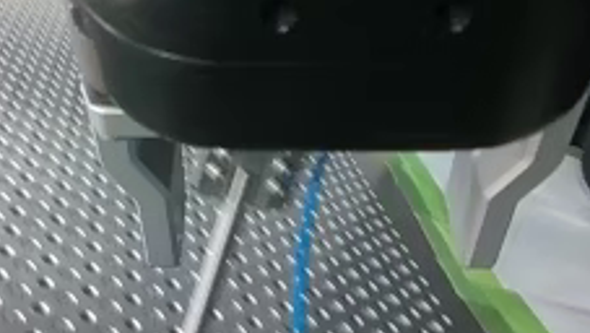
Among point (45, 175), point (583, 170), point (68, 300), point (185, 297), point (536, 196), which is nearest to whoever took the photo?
point (68, 300)

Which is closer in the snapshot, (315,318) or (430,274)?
(315,318)

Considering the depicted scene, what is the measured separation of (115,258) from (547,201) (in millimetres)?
516

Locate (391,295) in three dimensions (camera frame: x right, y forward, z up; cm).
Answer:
(5.5, 45.3, -7.4)

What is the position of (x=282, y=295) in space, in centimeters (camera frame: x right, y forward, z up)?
(-0.7, 41.1, -6.8)

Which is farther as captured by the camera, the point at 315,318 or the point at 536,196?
the point at 536,196

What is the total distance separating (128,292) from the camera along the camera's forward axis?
0.366 meters

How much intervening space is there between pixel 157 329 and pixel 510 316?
0.776 feet

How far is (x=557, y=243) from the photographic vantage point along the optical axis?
0.666 m

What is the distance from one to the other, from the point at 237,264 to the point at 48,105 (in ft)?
0.668

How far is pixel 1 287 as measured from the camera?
336mm

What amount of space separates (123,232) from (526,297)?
10.46 inches

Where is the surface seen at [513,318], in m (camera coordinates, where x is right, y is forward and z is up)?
(0.132, 0.481, -0.092)

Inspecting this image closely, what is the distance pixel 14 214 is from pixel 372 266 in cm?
21.2

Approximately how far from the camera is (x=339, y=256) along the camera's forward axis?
478 mm

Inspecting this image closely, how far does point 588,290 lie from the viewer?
1.880ft

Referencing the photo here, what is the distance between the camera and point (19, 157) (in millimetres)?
455

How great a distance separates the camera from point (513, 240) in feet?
2.031

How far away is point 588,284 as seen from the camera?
23.11 inches

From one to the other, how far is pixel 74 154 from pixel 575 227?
475mm

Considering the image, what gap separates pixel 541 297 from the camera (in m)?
0.524

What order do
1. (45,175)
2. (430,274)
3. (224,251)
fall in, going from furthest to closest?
1. (430,274)
2. (45,175)
3. (224,251)
